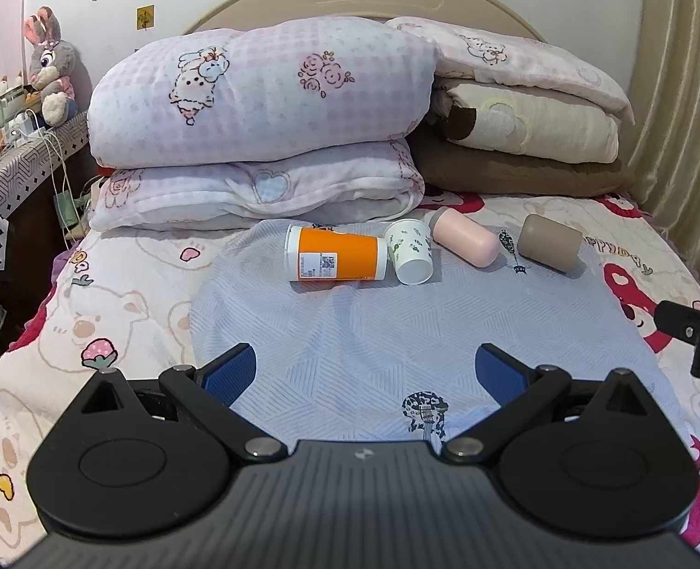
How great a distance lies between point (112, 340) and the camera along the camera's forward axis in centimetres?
40.9

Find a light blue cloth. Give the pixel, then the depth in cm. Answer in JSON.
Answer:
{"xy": [339, 332], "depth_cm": 42.4}

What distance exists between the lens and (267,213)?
588mm

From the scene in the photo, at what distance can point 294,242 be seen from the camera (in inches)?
17.59

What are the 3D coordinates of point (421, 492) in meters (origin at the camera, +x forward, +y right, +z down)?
(0.050, 0.012, 0.036)

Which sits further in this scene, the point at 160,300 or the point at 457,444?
the point at 160,300

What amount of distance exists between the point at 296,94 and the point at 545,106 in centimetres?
54.2

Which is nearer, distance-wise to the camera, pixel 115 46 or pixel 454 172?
pixel 454 172

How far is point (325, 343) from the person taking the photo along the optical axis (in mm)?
411

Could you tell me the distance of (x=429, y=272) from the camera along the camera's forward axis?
0.48m

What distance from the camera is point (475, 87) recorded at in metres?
0.59

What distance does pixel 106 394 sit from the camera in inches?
3.19

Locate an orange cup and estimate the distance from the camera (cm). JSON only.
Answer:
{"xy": [335, 260], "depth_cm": 45.3}

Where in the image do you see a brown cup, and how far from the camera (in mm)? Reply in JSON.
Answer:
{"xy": [548, 243], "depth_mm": 495}

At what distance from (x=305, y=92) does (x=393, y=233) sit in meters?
0.26

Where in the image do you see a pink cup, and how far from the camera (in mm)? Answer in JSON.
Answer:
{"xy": [466, 239], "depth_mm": 512}

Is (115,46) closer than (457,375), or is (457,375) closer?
(457,375)

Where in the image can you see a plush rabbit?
(48, 69)

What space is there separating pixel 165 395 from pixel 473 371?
14.43 inches

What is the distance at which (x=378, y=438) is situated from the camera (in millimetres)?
323

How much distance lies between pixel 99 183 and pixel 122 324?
82.2cm

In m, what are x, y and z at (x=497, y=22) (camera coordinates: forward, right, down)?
(0.774, 0.459, -0.817)
